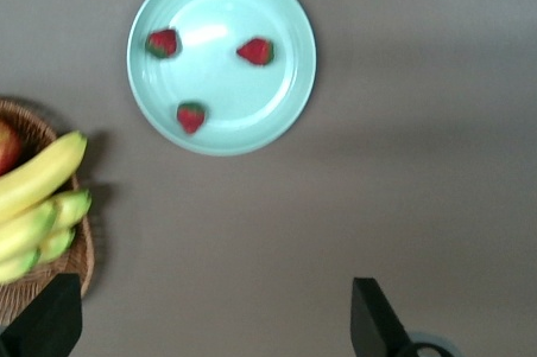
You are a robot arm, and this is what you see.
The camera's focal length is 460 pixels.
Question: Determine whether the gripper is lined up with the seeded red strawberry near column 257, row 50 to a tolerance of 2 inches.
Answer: no

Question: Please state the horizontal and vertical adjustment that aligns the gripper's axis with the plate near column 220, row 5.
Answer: The sideways and vertical offset from the gripper's axis to the plate near column 220, row 5 is 1.8 centimetres to the left and 16.5 centimetres up.

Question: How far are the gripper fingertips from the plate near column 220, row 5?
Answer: Measured from the fingertips, the plate near column 220, row 5 is 37.9 centimetres away.

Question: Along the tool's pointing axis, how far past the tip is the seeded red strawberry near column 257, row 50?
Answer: The forward distance from the fingertips along the gripper's pointing direction to the seeded red strawberry near column 257, row 50 is 32.2 centimetres.

